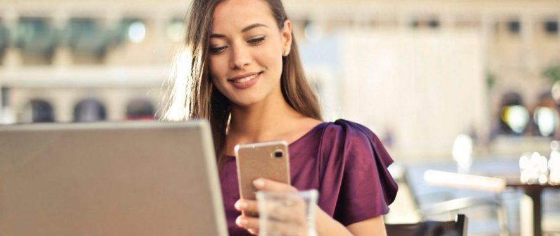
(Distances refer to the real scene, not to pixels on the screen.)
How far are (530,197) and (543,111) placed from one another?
132 feet

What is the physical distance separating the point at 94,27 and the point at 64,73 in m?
3.26

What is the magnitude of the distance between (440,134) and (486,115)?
2.52 m

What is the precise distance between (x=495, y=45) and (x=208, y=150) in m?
44.4

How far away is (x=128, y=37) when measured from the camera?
126 ft

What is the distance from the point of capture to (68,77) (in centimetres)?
3504

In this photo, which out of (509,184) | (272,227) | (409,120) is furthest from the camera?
(409,120)

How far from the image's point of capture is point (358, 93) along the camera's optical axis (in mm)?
33717

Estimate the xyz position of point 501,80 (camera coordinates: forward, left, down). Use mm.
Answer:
(44271, -11192, -1874)

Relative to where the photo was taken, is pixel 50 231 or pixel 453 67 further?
pixel 453 67

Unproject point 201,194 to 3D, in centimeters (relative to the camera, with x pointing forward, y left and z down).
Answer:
(83, 7, 7)

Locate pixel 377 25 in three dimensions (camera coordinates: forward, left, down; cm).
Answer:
(3995, -447, -421)

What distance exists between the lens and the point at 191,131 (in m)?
0.81

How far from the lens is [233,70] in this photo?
1.53 meters

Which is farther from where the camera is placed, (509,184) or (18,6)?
(18,6)

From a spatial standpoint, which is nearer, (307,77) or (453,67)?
(307,77)

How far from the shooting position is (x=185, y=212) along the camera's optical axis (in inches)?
33.1

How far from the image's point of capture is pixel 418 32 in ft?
123

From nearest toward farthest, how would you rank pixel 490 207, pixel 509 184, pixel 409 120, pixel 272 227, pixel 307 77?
pixel 272 227 < pixel 307 77 < pixel 509 184 < pixel 490 207 < pixel 409 120

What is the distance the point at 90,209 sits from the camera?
880 mm

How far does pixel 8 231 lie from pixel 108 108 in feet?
118

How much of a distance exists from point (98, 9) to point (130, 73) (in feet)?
12.0

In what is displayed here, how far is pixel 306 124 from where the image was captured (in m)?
1.68
